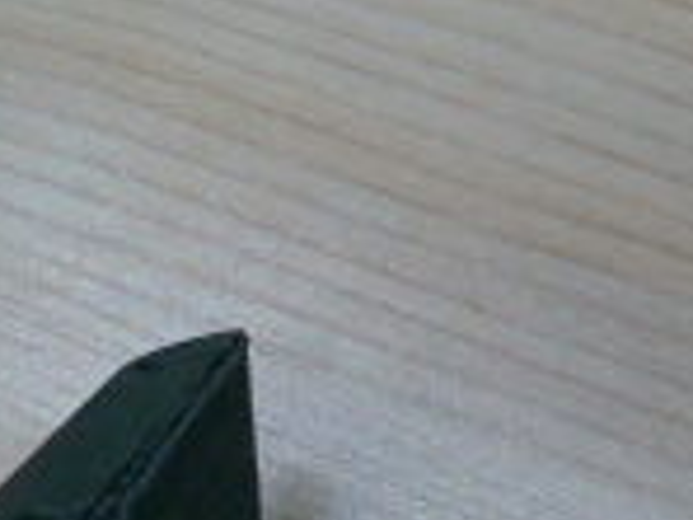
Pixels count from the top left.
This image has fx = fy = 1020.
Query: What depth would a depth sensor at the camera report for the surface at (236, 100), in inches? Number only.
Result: 5.5
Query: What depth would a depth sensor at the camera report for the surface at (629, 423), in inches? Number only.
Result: 4.2
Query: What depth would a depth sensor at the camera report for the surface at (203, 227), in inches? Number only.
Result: 5.1
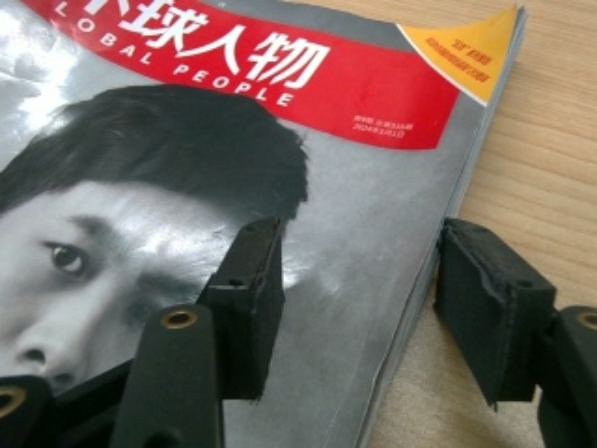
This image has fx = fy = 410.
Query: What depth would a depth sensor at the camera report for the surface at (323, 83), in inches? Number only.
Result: 5.9
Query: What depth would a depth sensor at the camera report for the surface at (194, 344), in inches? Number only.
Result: 2.4
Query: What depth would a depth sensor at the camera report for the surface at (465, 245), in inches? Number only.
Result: 3.1
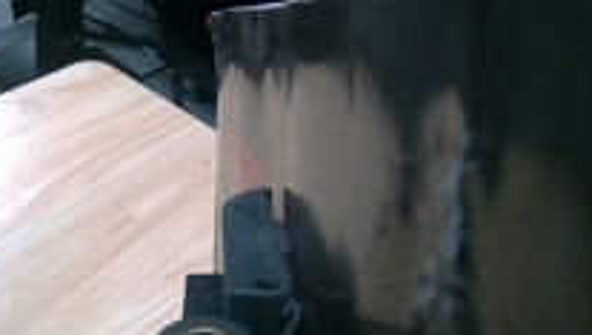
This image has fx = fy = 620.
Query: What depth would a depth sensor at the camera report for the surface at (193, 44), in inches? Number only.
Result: 62.5
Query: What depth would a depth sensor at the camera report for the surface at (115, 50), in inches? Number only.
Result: 66.2
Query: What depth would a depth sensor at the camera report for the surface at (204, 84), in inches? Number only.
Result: 63.7
